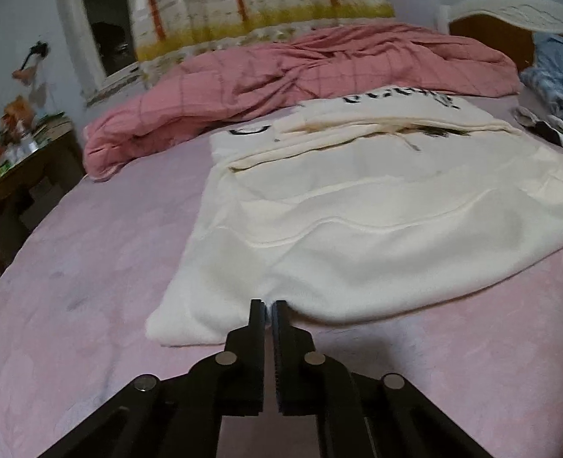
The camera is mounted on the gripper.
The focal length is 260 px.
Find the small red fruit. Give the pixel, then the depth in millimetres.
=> Not in this picture
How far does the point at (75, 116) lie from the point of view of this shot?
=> 1056mm
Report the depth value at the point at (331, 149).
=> 362mm
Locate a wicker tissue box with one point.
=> Not in the image
